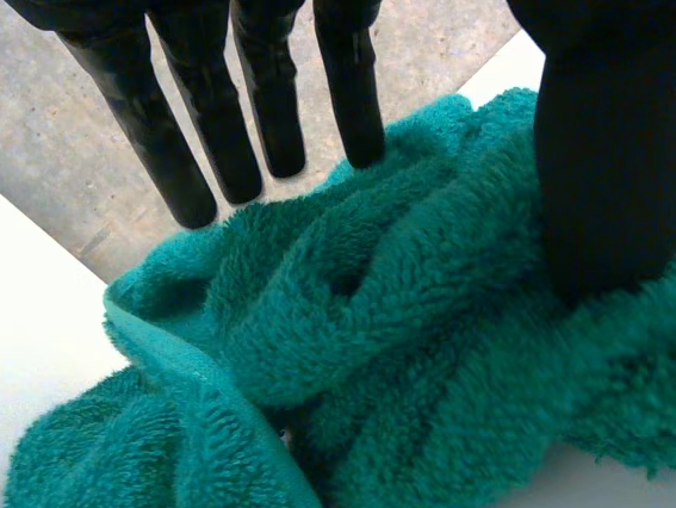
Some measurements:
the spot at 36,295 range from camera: 30.9 centimeters.
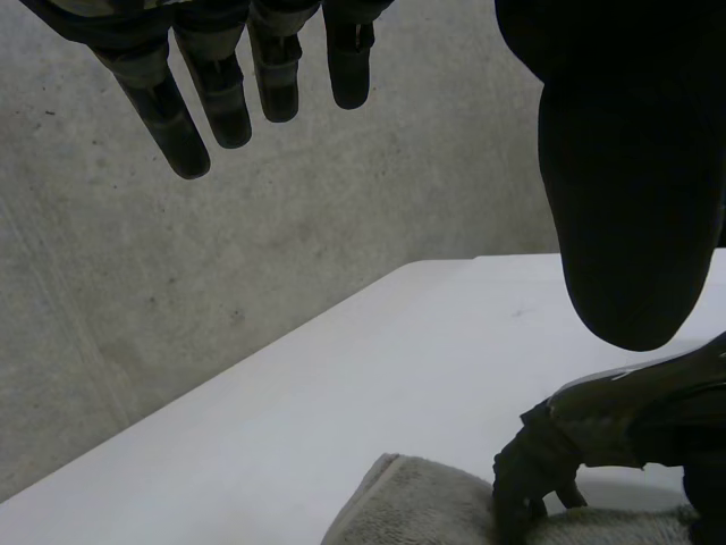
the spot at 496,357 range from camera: 51.0 centimeters.
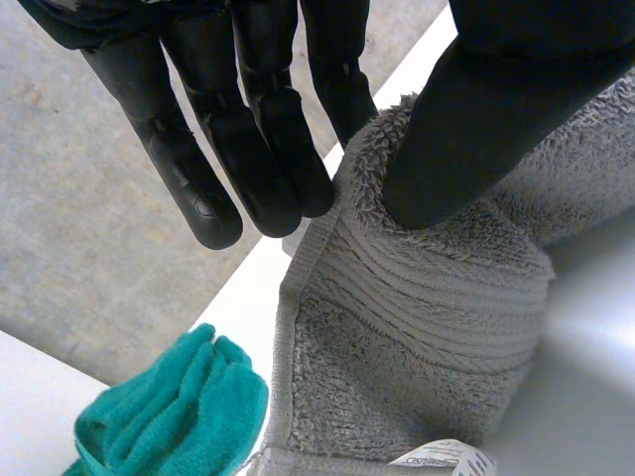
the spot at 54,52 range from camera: 57.7 centimeters.
